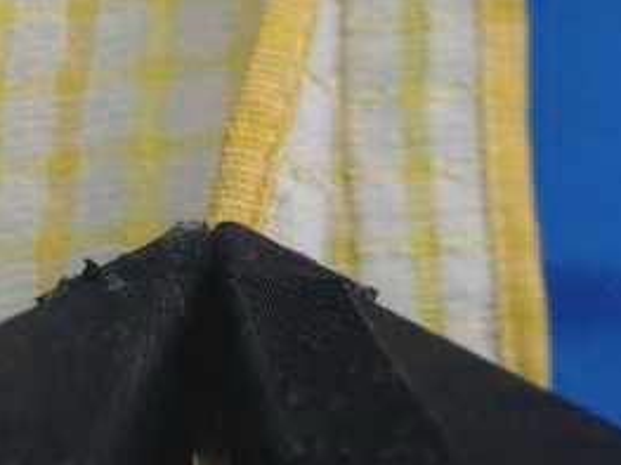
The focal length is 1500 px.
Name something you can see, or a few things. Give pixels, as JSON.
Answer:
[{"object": "hem", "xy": [282, 69]}]

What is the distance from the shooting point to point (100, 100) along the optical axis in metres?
0.20

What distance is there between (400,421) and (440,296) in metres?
0.11

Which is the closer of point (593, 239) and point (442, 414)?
point (442, 414)

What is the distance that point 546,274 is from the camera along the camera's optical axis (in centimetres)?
23.3

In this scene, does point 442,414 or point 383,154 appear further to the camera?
point 383,154

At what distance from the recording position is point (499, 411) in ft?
0.33

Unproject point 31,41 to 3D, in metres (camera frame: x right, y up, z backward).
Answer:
(-0.039, 0.027, -0.210)

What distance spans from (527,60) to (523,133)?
0.02 metres

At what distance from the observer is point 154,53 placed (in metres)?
0.21

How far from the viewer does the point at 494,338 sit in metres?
0.21

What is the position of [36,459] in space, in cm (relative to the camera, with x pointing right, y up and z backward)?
(-1.7, -1.4, -9.2)

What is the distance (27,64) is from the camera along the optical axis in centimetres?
20.8

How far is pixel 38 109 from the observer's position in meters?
0.20

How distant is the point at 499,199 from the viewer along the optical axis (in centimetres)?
22.0

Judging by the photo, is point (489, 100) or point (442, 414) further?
point (489, 100)
